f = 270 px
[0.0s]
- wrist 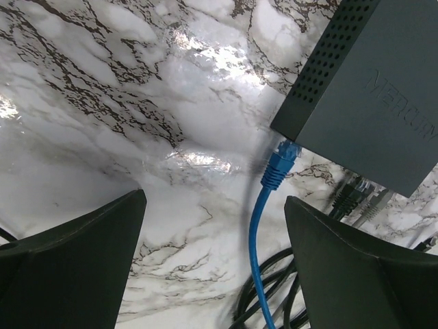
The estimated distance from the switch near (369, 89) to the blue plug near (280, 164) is 65 millimetres.
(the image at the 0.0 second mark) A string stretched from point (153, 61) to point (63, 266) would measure 90 millimetres.
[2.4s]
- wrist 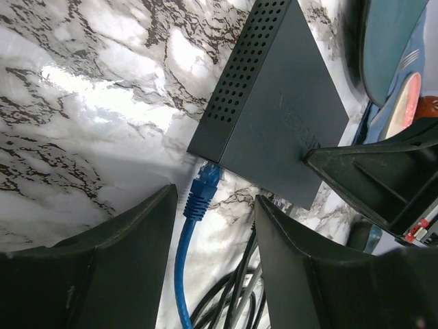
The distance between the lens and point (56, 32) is 91 millimetres.
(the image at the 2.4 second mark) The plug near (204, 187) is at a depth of 146 millimetres.
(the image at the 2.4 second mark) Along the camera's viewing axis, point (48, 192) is 105 millimetres out.
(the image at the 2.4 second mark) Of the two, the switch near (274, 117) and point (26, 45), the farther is the switch near (274, 117).
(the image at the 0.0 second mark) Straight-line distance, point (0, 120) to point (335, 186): 221 millimetres.
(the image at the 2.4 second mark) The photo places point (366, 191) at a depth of 207 millimetres.
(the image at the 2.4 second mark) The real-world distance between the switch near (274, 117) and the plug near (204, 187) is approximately 61 millimetres.
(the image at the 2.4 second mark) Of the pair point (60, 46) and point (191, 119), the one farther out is point (191, 119).
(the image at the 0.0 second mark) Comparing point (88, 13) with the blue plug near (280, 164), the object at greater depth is the blue plug near (280, 164).
